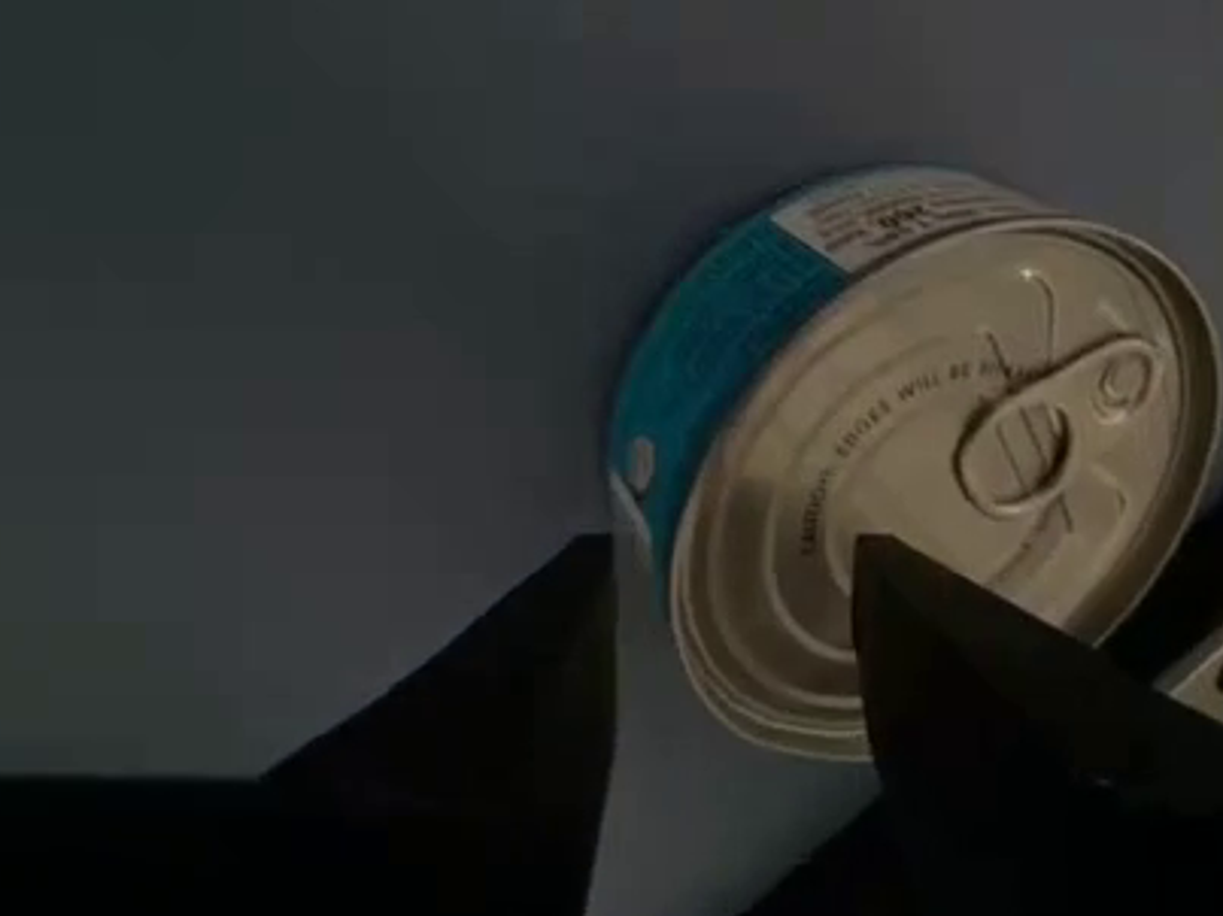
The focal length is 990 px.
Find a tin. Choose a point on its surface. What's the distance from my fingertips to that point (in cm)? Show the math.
Where the fingertips would meet: at (733, 565), depth ≈ 10.9 cm
Tin: at (924, 365), depth ≈ 11.6 cm
Ahead = object depth - fingertip depth = 11.6 - 10.9 = 0.7 cm
Right of the fingertips ≈ 2.3 cm
Down from the fingertips ≈ -2.2 cm
Total distance = √(ahead² + right² + down²) = √(0.7² + 2.3² + (-2.2)²) = 3.3 cm
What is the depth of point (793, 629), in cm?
12.7
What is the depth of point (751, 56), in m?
0.125
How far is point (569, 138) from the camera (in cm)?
12.2
